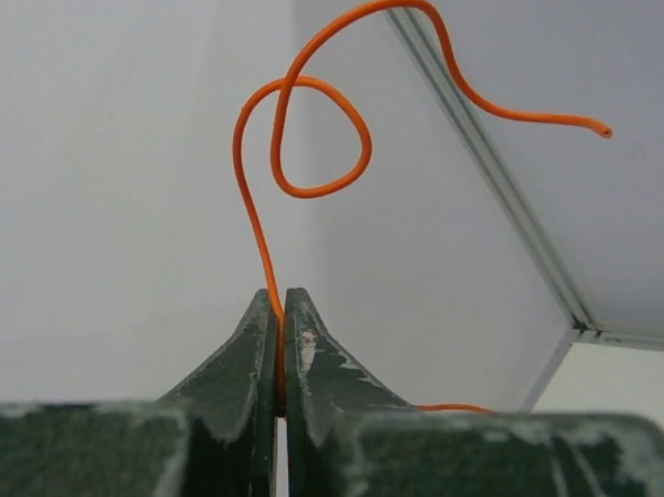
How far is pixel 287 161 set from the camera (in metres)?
0.720

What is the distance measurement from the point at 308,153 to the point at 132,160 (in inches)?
9.01

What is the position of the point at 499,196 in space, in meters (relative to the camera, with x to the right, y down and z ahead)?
(0.266, -0.083, 0.923)

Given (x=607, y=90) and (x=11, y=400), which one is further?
(x=607, y=90)

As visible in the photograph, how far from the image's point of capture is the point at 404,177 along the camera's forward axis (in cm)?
82.2

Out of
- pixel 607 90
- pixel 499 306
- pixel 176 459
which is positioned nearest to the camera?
pixel 176 459

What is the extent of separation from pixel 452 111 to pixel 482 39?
0.405 feet

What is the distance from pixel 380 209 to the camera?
797mm

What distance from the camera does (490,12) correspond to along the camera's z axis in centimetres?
74.8

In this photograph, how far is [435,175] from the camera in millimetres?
856

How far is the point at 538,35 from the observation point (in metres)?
0.727

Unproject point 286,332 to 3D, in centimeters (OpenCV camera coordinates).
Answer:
(-0.9, 1.7, 11.2)

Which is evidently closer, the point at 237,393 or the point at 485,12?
the point at 237,393

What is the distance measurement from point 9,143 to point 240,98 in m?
0.268

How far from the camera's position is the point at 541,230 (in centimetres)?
94.1

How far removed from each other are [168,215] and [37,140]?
157 millimetres

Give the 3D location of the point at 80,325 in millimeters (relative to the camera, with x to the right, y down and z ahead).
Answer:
(-264, 80, 576)

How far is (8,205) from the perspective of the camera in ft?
1.778

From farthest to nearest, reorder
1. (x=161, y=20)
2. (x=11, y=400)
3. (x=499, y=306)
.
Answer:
(x=499, y=306), (x=161, y=20), (x=11, y=400)

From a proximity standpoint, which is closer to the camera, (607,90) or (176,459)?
(176,459)

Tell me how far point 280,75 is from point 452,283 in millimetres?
395

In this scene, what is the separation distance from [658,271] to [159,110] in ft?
2.386

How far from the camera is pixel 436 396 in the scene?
836 mm
